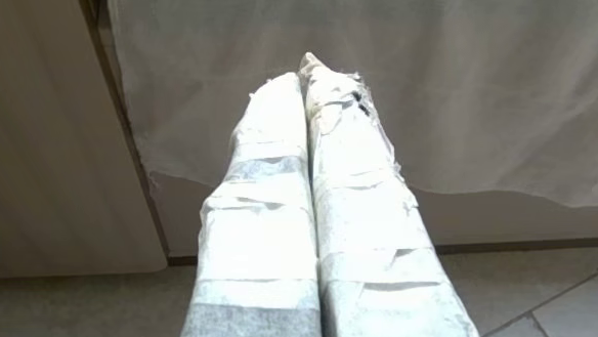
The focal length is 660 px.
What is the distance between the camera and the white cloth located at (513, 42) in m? Roughly 0.396 meters
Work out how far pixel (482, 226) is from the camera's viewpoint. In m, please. Roughly 0.671 meters
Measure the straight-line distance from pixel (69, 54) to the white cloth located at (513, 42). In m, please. Roughly 0.261 meters
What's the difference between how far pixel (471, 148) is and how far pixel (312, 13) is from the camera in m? Roughly 0.129 meters
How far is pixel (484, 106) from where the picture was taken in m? Roughly 0.449 meters
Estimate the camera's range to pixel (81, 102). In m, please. Roughly 0.406 meters
